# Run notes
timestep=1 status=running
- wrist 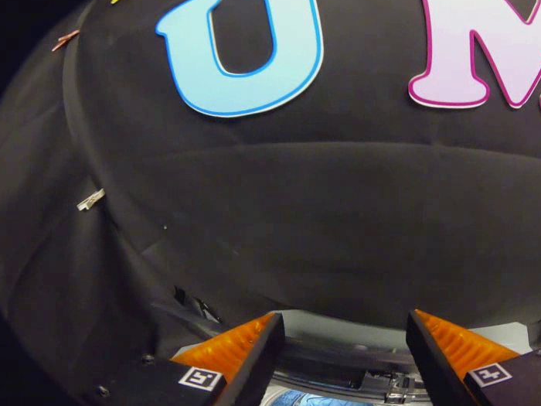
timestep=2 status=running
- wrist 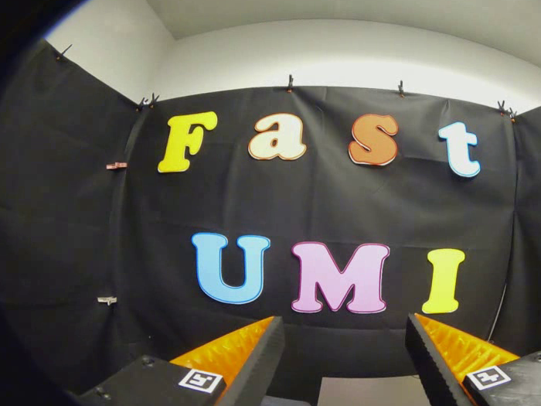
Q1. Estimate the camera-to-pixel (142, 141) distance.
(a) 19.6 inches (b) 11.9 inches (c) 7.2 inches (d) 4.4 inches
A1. a

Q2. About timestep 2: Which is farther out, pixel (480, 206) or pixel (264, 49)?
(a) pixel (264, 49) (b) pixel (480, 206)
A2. a

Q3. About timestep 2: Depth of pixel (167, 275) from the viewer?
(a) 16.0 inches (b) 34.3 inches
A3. a

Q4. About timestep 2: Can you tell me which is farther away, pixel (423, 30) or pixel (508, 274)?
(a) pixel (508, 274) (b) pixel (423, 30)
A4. b

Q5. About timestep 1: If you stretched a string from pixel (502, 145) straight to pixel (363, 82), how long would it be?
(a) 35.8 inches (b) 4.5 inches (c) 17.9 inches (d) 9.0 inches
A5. d

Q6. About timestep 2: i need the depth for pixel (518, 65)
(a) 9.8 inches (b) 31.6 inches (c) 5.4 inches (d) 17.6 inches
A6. d

